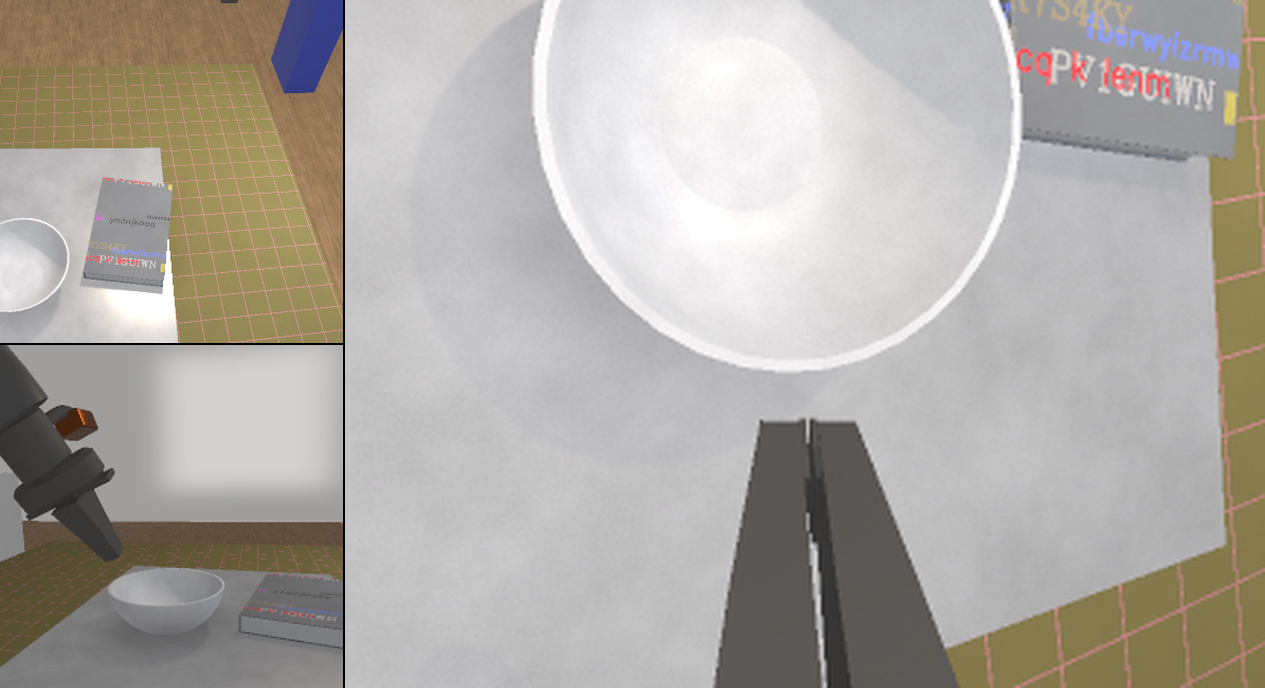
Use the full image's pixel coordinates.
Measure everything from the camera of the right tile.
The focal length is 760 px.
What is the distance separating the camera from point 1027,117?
25.8 cm

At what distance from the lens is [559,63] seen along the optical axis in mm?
175

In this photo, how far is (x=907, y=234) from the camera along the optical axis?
9.39 inches

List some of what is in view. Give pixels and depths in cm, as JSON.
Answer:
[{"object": "bowl", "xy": [776, 100], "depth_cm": 23.5}]

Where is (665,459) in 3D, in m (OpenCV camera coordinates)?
(-0.045, 0.034, 0.243)

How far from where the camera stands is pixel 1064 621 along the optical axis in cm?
33.3

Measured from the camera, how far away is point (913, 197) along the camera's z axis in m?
0.242

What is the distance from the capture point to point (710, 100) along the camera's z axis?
22.6cm

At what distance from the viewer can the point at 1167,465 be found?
0.345 meters

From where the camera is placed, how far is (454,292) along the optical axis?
20.7cm
